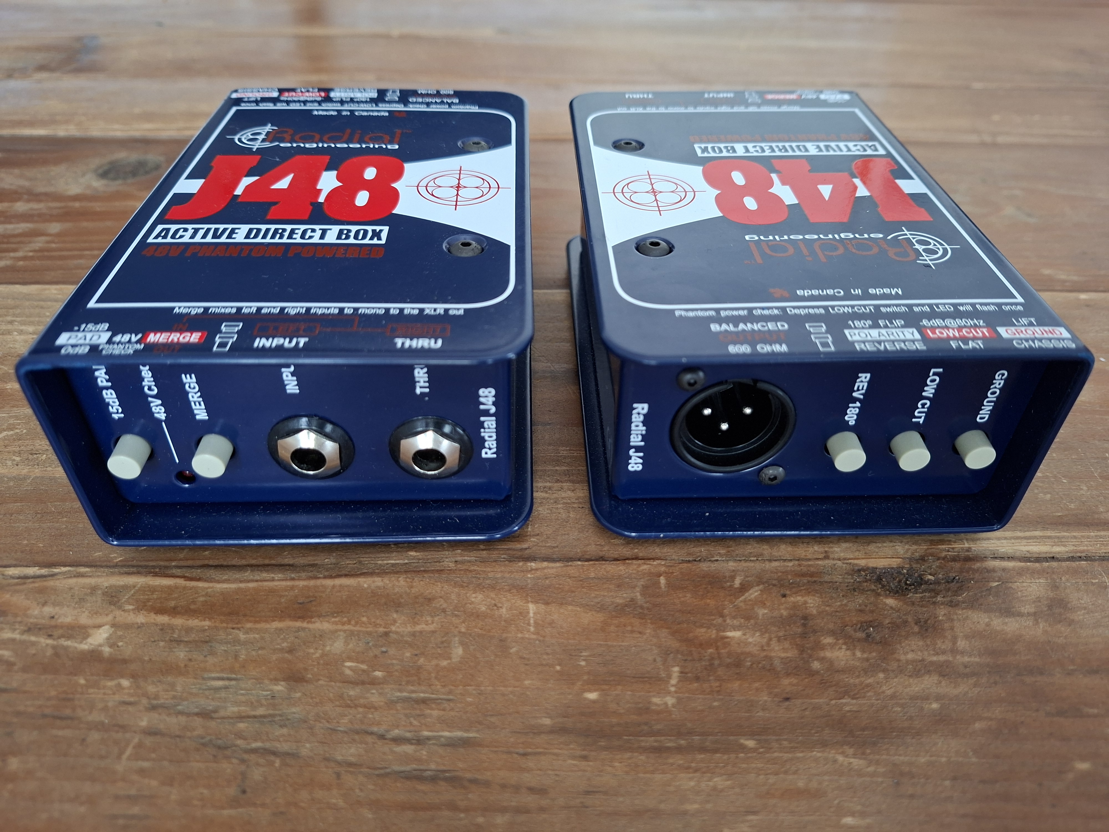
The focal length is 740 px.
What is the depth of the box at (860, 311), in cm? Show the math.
Opposite edges: (576, 350), (1091, 354)
True size ≈ 12.9 cm
Size in the image = √((1091 - 576)² + (354 - 350)²) = 515 px
Distance = focal length × true size / size in the image = 740 × 12.9 / 515 = 18.5 cm
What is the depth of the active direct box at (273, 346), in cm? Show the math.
Opposite edges: (15, 365), (527, 365)
True size ≈ 12.6 cm
Size in the image = 527 - 15 = 512 px
Distance = focal length × true size / size in the image = 740 × 12.6 / 512 = 18.2 cm
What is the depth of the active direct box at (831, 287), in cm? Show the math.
Opposite edges: (577, 359), (1094, 359)
True size ≈ 13.0 cm
Size in the image = 1094 - 577 = 517 px
Distance = focal length × true size / size in the image = 740 × 13.0 / 517 = 18.6 cm
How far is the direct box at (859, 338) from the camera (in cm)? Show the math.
Opposite edges: (577, 354), (1091, 354)
True size ≈ 12.9 cm
Size in the image = 1091 - 577 = 514 px
Distance = focal length × true size / size in the image = 740 × 12.9 / 514 = 18.6 cm
